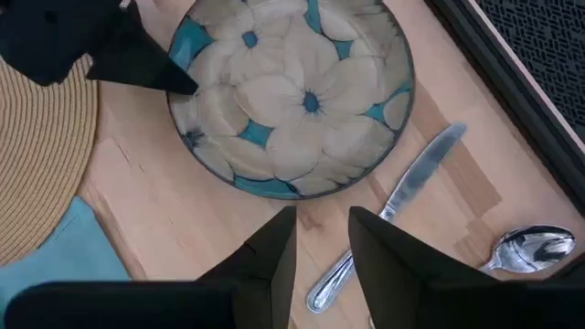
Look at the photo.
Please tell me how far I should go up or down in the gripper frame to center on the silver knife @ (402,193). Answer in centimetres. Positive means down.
6.1
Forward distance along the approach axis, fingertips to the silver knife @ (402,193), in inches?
5.8
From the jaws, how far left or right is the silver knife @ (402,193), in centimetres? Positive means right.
8.7
